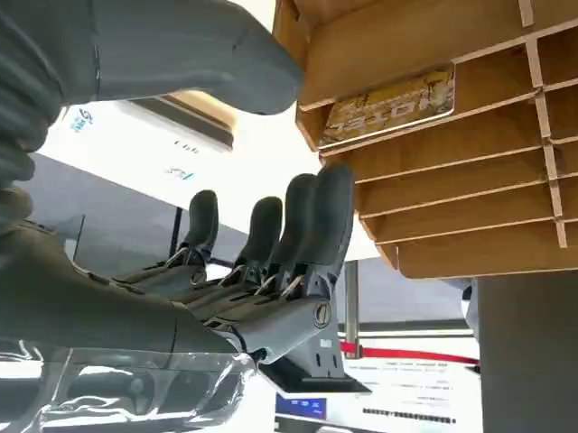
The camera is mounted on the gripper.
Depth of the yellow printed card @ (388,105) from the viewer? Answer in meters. 0.153 m
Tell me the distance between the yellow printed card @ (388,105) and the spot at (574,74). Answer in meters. 0.070 m
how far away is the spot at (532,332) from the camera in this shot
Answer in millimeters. 254 mm
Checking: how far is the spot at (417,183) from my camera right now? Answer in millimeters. 216 mm
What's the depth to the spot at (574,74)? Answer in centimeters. 14.4 cm
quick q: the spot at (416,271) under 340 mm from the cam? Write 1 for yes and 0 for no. 1
